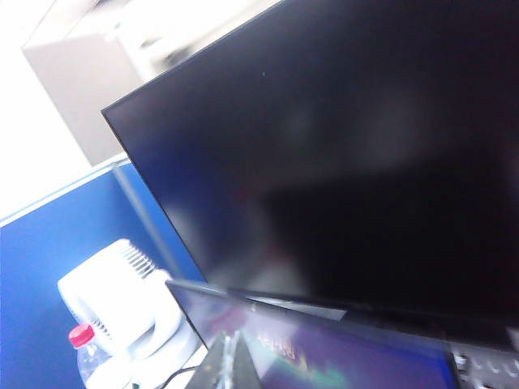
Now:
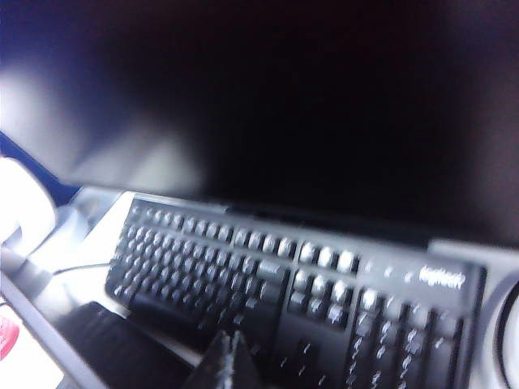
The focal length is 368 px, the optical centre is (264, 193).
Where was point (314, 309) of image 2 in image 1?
out of view
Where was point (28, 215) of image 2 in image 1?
[161, 317]
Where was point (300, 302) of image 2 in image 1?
out of view
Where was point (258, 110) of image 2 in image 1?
[417, 237]
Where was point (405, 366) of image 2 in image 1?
out of view
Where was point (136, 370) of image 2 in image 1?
out of view
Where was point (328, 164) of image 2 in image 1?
[458, 273]
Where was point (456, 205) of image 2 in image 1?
out of view
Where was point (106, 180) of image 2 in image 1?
[259, 286]
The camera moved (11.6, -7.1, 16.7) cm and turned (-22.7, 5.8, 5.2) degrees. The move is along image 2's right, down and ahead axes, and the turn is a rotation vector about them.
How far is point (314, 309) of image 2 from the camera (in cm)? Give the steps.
Same point in image 1: out of view, so can't triangulate
Estimated depth ≈ 33.6 cm
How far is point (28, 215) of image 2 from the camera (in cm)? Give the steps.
Same point in image 1: (161, 317)
Lens distortion: small
Without the rotation = (161, 317) rotated by (22.7, -5.8, -5.2) degrees = (131, 178)
Disparity in x = 131 − 28 = 103 px
Pixels from centre = 131 − 264 = -133 px
Depth = (focal length × move right − pixels from centre × move ahead) / disparity = (368 × 11.6 − (-133) × 16.7) / 103 = (4268.8 − (-2221.1)) / 103 = 6489.9 / 103 = 63.0 cm
